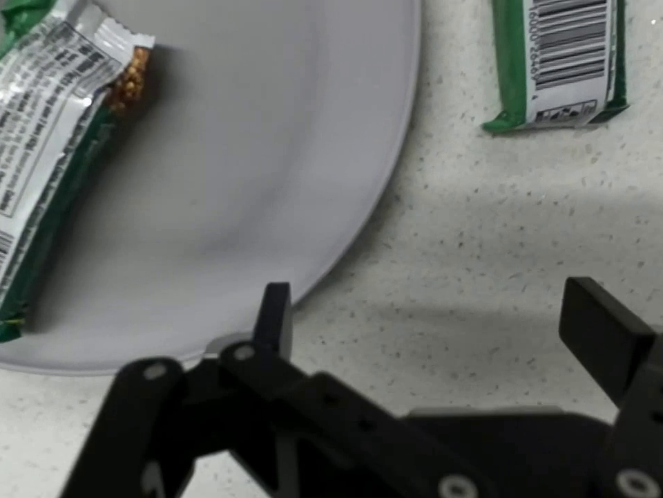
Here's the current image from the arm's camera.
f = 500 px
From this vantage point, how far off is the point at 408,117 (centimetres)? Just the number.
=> 18.4
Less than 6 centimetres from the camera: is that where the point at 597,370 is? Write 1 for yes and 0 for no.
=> 0
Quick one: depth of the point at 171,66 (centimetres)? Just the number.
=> 18.6
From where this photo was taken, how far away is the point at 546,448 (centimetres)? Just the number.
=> 8.6
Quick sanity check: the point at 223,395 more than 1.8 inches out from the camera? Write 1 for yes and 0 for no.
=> 1
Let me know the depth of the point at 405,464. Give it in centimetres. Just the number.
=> 7.3
